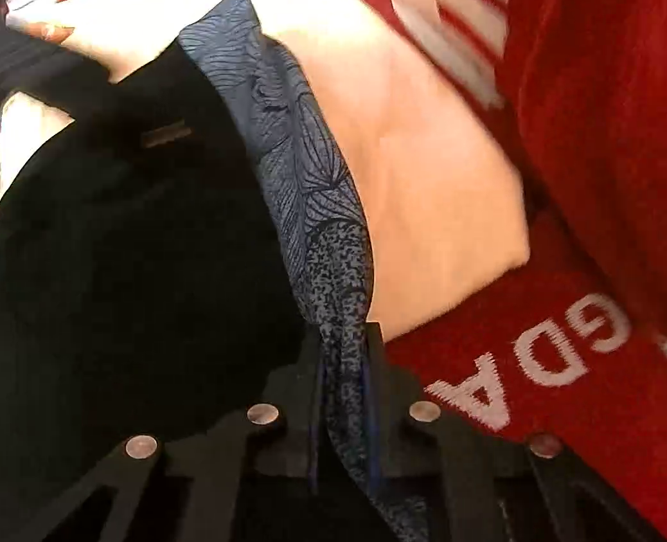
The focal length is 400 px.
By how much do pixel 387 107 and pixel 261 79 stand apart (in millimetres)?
68

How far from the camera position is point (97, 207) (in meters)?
0.172

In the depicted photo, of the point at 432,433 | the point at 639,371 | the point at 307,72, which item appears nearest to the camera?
the point at 432,433

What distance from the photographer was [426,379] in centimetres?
13.4

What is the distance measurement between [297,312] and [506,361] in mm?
79

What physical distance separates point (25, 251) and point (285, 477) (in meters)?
0.194

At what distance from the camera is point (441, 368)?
0.441 feet

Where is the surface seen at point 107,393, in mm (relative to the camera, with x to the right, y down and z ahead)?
(-86, 49, 129)

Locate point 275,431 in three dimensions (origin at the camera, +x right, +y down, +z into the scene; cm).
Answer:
(-1.1, 3.2, 7.3)

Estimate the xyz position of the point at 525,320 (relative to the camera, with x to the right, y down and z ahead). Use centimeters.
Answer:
(7.2, 2.0, 13.7)

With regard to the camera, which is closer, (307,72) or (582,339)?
(582,339)

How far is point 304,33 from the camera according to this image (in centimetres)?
22.6

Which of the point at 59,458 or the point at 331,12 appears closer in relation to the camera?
the point at 59,458

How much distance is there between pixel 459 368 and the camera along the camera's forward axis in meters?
0.133

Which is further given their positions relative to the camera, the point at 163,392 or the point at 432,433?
the point at 163,392

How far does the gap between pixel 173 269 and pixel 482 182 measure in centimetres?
14.0

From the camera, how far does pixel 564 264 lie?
5.72 inches

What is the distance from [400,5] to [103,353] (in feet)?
0.864

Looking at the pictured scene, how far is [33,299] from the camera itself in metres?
0.157

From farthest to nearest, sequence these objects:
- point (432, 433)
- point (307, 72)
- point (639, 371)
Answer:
point (307, 72), point (639, 371), point (432, 433)

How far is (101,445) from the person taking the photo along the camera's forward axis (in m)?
0.124

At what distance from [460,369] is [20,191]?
259mm

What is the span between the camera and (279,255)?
158 millimetres
